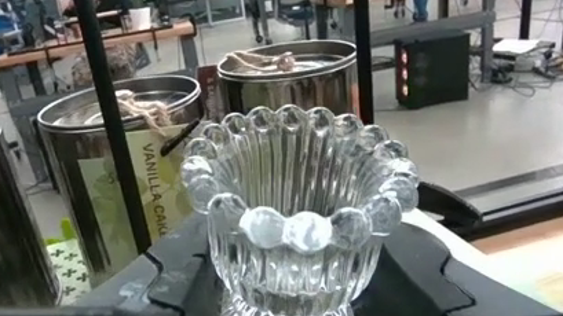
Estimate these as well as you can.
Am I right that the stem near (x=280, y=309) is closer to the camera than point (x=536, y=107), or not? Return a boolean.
true
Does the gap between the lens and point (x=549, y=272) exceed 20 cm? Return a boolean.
true
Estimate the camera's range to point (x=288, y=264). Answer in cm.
roughly 7.2 cm
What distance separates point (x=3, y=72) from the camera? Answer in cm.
roughly 235.2 cm
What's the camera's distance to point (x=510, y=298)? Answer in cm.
roughly 6.3 cm
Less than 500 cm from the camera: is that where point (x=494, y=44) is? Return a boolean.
true
